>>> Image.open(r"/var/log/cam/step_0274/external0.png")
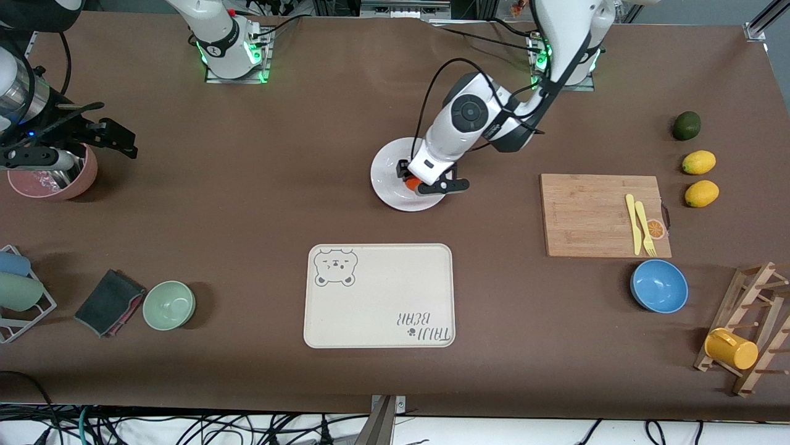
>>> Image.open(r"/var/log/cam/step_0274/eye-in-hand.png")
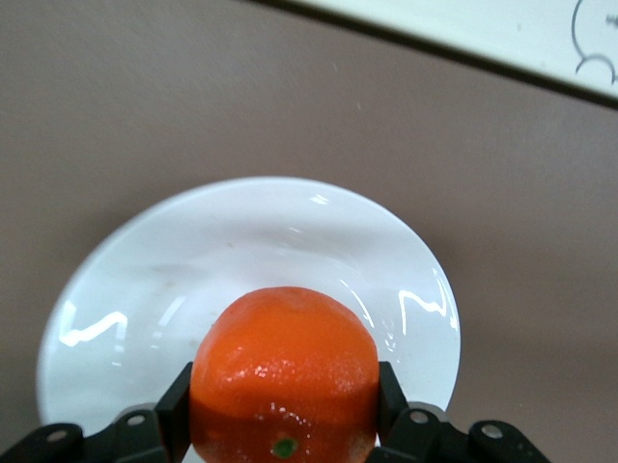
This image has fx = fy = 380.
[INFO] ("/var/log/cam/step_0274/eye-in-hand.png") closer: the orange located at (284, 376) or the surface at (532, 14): orange located at (284, 376)
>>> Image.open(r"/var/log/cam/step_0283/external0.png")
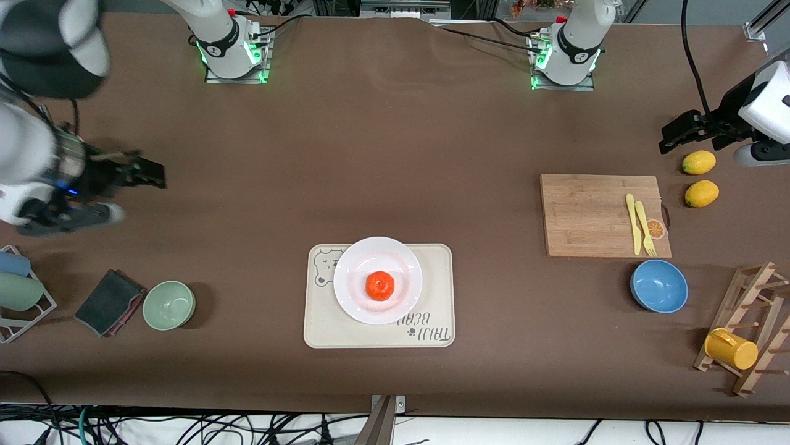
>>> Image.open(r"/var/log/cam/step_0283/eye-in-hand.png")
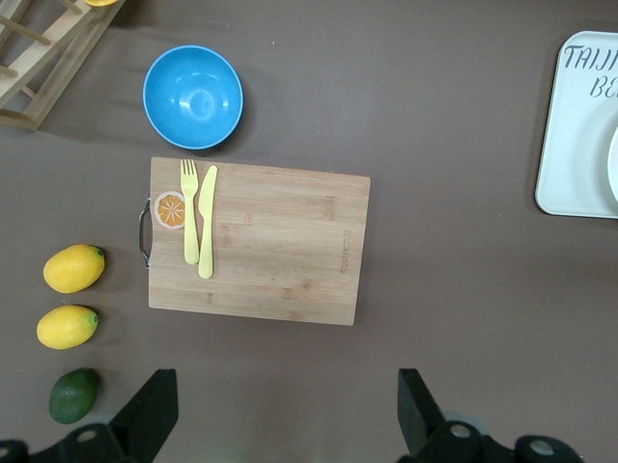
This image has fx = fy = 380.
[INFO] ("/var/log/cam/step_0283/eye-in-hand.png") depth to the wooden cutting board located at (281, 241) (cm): 57.7
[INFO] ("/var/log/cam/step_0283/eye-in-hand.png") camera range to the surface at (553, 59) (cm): 54.9
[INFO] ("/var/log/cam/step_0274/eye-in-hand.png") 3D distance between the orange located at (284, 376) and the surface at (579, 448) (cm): 33.9
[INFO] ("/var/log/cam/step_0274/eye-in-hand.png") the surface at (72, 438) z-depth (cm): 10.2
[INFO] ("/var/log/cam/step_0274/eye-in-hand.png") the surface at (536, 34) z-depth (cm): 21.8
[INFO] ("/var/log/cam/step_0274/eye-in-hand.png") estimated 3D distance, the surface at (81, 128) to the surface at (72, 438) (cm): 14.6
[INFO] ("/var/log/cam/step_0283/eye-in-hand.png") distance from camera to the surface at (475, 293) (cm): 60.8
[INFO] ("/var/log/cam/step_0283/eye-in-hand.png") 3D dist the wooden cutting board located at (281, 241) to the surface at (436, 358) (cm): 32.8
